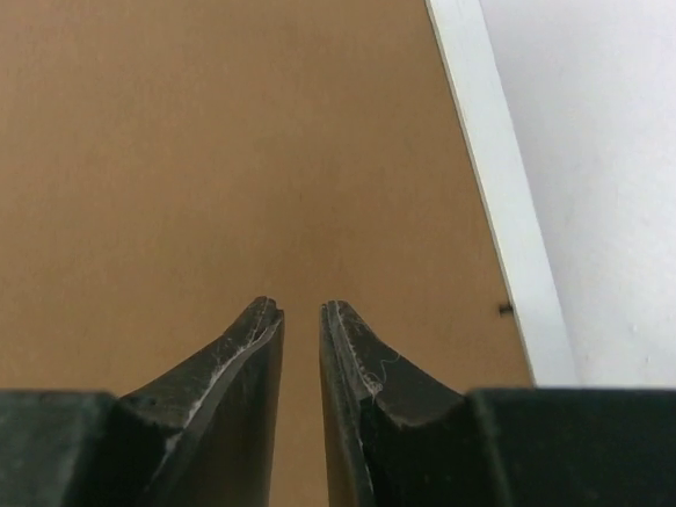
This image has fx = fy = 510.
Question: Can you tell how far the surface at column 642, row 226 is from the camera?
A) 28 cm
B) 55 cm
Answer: A

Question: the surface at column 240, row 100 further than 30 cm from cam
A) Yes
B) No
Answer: B

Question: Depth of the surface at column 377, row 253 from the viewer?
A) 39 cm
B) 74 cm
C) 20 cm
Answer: C

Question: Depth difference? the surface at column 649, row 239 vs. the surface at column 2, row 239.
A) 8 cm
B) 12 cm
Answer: A

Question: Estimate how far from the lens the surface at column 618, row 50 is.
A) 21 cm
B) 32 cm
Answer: B

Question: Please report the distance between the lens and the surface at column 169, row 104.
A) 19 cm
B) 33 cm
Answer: A

